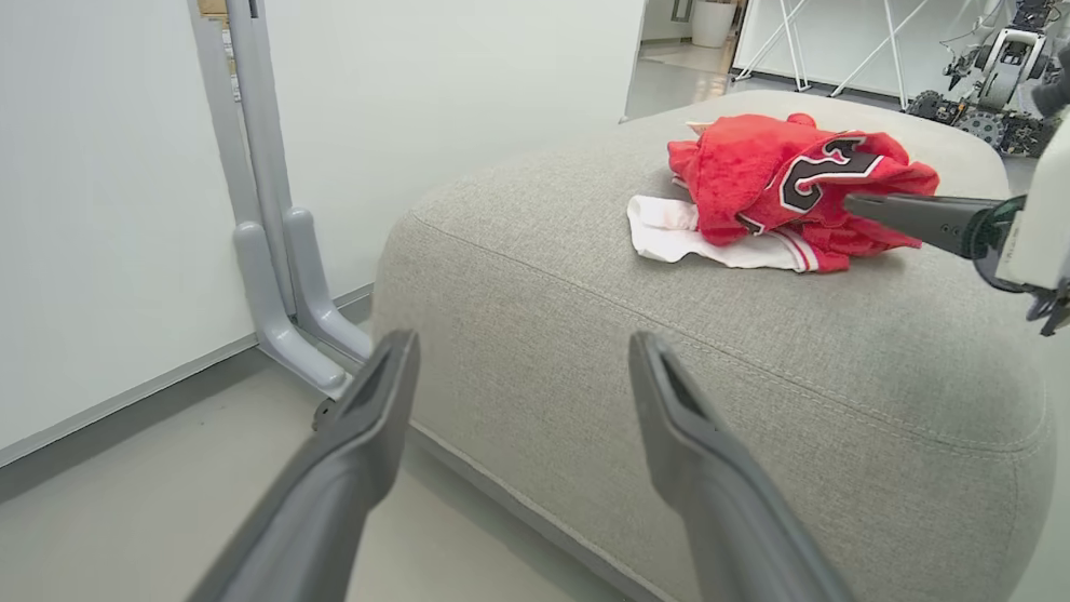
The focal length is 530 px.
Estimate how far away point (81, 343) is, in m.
0.549
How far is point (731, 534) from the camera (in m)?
0.066
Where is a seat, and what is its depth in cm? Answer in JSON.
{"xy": [734, 378], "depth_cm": 33.7}
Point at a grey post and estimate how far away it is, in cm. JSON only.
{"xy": [271, 217], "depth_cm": 67.7}
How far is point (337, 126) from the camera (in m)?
0.705
